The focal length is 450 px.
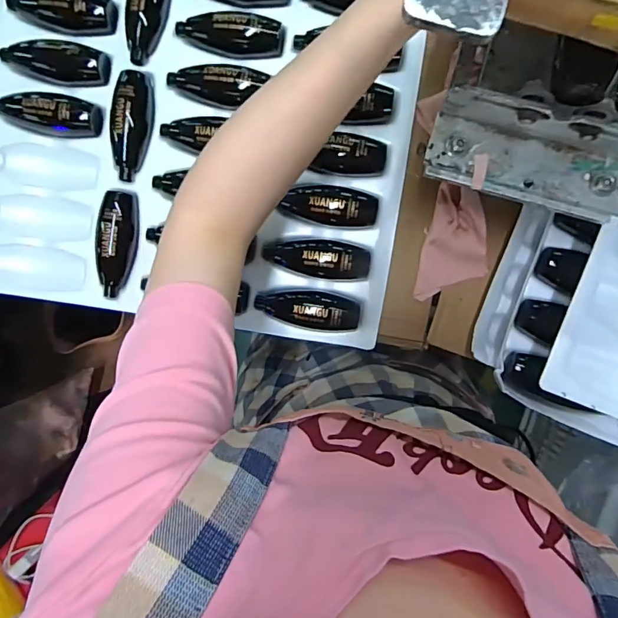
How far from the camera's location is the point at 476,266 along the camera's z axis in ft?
1.472

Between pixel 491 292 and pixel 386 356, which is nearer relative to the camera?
pixel 491 292

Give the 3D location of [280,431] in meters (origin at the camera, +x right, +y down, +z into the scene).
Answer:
(-0.017, 0.073, 0.269)

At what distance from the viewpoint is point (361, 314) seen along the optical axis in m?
0.451

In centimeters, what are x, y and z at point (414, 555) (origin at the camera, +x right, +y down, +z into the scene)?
(4.5, 10.5, 19.2)

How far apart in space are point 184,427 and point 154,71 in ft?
1.236

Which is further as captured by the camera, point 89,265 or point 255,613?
point 89,265

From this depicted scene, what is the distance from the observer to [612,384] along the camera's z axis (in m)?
0.362

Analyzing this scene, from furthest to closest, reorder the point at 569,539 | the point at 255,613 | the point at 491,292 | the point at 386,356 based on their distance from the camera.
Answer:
1. the point at 386,356
2. the point at 491,292
3. the point at 569,539
4. the point at 255,613

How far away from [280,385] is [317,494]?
1.137ft

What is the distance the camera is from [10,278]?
46.0 centimetres

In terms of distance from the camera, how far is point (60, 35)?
0.453 m

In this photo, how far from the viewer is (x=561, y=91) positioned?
0.269 meters

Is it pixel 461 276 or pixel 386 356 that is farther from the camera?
pixel 386 356

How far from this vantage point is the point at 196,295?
27.0cm

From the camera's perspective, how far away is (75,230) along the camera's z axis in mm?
454

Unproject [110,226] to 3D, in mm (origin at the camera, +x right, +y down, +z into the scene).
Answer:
(-192, -80, 438)

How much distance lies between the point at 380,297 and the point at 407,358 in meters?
0.170

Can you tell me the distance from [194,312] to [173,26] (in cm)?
34.4

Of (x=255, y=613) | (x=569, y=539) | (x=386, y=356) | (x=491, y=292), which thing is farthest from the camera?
(x=386, y=356)

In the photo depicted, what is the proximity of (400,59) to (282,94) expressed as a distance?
0.219 meters

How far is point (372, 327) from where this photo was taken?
447 mm

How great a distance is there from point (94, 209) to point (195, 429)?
0.306 m
